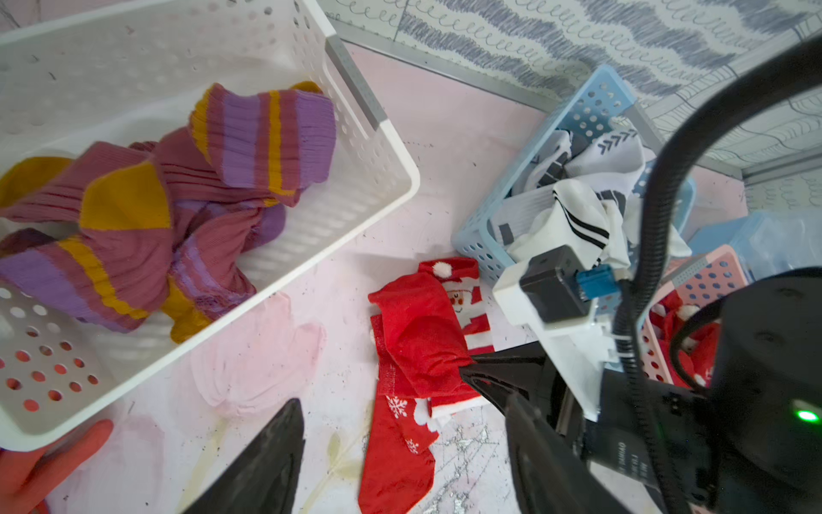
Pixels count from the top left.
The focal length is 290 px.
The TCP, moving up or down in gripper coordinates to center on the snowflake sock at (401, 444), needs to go 20 centimeters down.
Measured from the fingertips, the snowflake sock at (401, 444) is 23 centimeters away.
